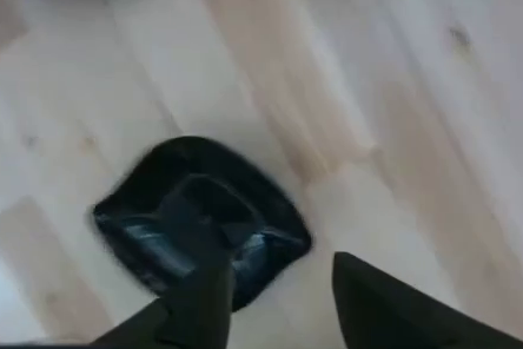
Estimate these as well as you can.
Prompt: Follow the gripper's pointing line: does it get within 2 cm of the squarish plate @ <205, 230>? Answer yes or no.
Response: no

Prompt: How far forward, along the gripper's axis, is the squarish plate @ <205, 230> from the tips of the jaws, in centimeters?
Response: 6.9 cm

